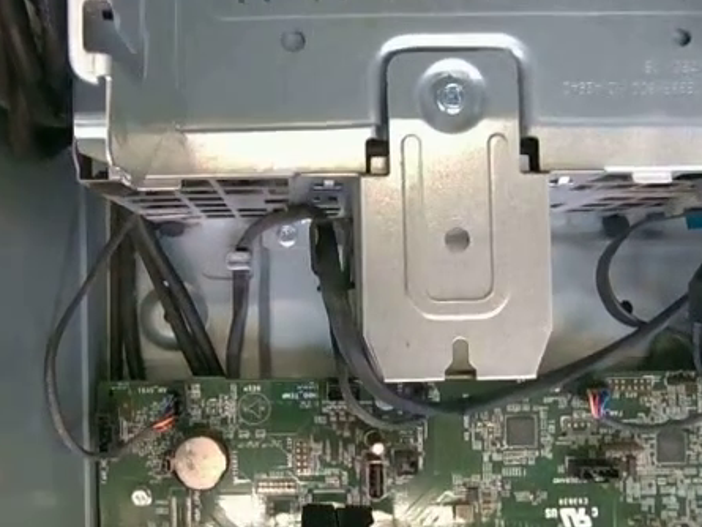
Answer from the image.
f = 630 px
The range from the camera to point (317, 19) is 6.4 inches.
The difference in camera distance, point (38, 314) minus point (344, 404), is -2.1 inches.
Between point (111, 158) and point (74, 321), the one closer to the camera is point (111, 158).
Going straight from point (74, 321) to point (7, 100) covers 3.5 inches.
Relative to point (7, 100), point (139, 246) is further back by 3.4 inches.
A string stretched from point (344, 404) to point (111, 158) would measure 6.4 inches.
